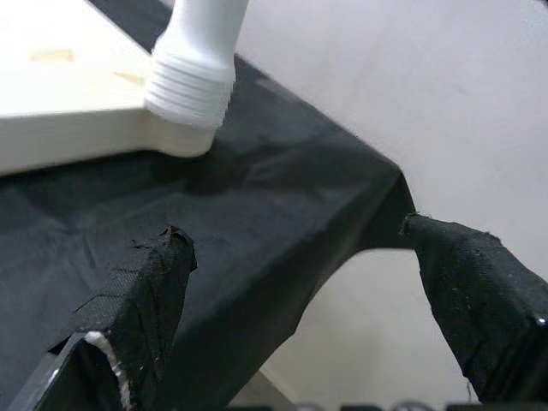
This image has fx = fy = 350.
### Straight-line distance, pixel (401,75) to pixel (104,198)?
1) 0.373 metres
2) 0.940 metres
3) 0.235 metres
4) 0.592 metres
1) 0.373 metres

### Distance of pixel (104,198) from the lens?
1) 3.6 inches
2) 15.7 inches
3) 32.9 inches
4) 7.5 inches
4) 7.5 inches

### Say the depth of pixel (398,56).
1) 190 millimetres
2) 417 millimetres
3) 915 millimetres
2) 417 millimetres

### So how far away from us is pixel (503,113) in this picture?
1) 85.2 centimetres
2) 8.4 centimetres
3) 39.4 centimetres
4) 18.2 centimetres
3) 39.4 centimetres

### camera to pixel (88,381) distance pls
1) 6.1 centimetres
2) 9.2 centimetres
1) 6.1 centimetres

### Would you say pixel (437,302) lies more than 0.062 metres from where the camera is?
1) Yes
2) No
1) Yes

